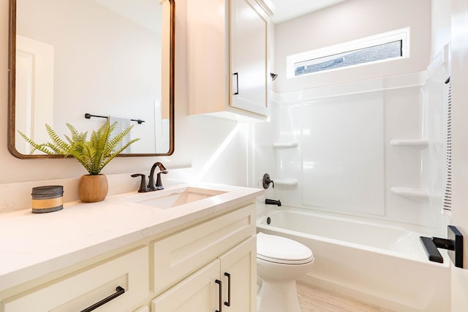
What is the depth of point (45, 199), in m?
0.75
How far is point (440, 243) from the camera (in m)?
0.50
